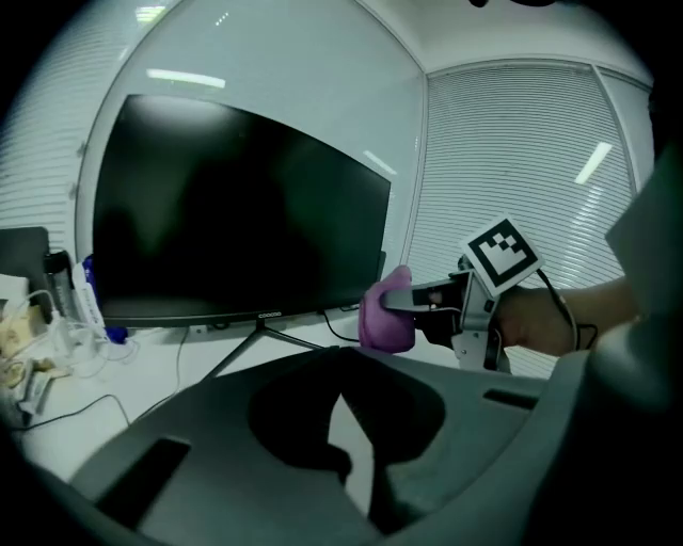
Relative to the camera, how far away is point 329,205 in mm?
321

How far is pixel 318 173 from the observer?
287 millimetres

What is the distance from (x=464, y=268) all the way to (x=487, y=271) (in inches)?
1.27

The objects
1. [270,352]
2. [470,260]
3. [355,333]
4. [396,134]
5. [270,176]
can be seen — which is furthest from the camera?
[396,134]

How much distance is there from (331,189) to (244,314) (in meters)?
0.298

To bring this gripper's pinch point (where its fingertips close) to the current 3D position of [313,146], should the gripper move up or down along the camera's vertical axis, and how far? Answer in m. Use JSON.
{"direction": "up", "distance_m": 0.299}

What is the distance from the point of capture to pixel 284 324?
1.476ft

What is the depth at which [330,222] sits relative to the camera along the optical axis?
33.3 centimetres

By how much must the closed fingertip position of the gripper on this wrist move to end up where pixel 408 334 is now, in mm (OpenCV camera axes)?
(81, 30, 90)

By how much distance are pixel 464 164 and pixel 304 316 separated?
107.3cm

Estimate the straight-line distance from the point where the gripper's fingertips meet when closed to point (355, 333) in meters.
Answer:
0.408

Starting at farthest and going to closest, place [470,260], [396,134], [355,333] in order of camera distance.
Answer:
1. [396,134]
2. [355,333]
3. [470,260]

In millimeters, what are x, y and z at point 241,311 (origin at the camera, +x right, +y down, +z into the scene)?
(-179, 70, 257)

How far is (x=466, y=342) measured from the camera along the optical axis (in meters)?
0.132

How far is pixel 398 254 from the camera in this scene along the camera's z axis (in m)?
0.885

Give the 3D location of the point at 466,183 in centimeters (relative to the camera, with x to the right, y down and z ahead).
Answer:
(64.8, -46.2, 65.0)

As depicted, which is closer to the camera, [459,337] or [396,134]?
[459,337]

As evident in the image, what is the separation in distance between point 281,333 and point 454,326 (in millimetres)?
365

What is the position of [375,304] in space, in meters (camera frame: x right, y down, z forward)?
(0.047, 0.046, 0.225)

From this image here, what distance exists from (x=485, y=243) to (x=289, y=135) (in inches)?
13.17

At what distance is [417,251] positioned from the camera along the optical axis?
0.876 meters

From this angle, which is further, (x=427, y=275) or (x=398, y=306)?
(x=427, y=275)

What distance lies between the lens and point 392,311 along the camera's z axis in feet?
0.689

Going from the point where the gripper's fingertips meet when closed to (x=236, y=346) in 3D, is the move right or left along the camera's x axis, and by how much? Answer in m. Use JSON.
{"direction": "left", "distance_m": 0.253}

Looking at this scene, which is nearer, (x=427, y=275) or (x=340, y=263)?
(x=340, y=263)

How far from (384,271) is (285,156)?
706 mm

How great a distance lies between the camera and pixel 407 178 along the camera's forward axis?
76.8 centimetres
